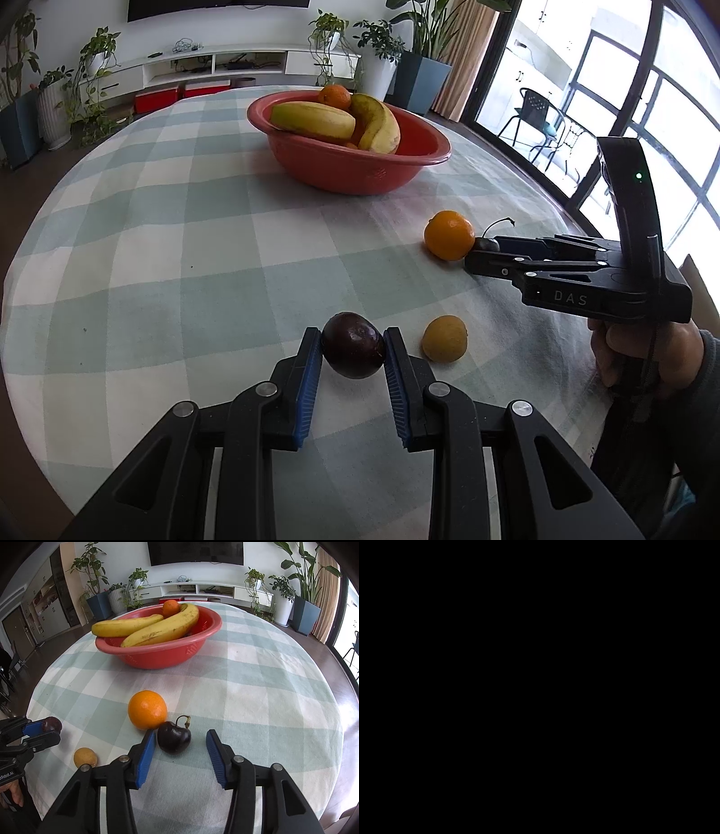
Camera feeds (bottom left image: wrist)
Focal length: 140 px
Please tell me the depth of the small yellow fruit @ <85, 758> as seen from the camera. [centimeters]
Approximately 10 cm.
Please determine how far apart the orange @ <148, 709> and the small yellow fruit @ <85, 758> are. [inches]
Approximately 3 in.
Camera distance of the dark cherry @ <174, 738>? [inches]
Approximately 4 in.
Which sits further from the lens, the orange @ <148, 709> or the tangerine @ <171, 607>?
The tangerine.
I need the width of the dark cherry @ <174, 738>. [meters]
Approximately 0.03 m.
